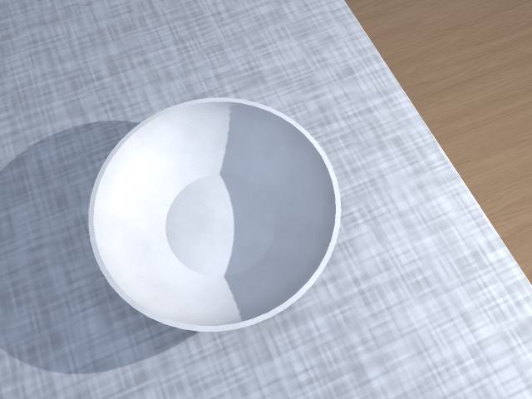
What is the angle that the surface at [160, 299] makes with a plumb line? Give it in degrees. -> Roughly 46°
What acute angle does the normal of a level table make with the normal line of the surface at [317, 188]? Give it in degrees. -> Roughly 49°
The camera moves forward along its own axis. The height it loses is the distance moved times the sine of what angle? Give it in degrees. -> Roughly 67°
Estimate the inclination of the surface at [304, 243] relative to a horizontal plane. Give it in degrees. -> Roughly 37°
